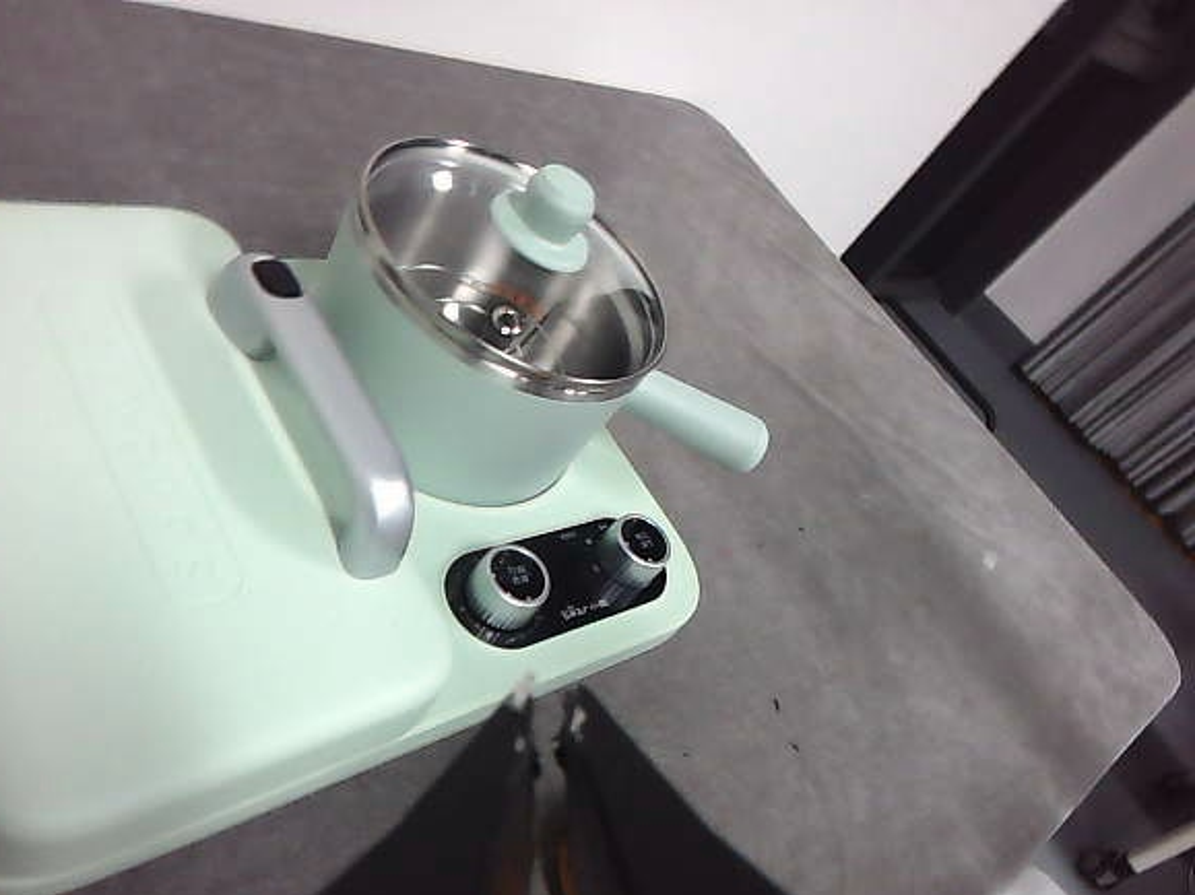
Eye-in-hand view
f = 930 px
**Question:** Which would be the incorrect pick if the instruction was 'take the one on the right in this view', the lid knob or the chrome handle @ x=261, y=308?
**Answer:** the chrome handle

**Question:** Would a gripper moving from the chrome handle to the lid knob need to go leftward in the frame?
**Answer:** no

